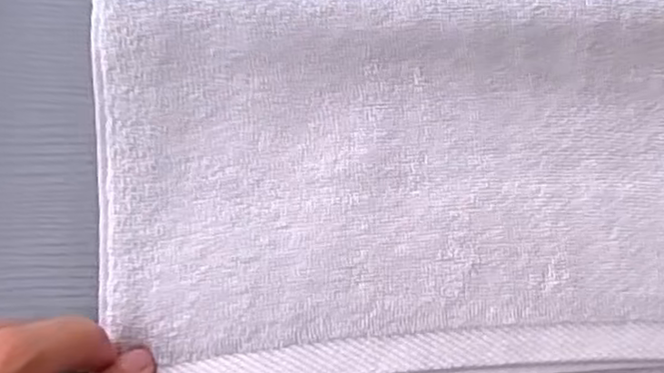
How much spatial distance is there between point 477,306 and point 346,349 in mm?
56

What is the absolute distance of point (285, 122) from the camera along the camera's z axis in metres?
0.29

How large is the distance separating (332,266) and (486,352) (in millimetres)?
73

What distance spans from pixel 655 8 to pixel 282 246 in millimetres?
192

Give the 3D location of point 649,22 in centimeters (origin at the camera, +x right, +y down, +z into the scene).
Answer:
(13.9, -7.3, 27.0)

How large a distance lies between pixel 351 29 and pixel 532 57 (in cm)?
8.1

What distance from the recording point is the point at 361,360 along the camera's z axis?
272 mm

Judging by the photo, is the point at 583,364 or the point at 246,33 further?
the point at 246,33

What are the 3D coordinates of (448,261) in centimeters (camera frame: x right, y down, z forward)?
(4.9, 3.2, 27.2)

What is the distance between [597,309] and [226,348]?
0.504 ft

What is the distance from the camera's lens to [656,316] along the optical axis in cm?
26.0

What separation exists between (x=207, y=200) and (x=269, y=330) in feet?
0.20

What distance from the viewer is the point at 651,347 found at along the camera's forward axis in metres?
0.26

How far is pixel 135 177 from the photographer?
29.7 centimetres

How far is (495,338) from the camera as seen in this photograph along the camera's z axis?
0.27 metres

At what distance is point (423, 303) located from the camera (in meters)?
0.27

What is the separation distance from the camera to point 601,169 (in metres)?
0.28

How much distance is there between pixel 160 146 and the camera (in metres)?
0.30

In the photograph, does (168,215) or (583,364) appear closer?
(583,364)

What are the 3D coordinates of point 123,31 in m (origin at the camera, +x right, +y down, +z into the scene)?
(-0.085, -0.065, 0.300)
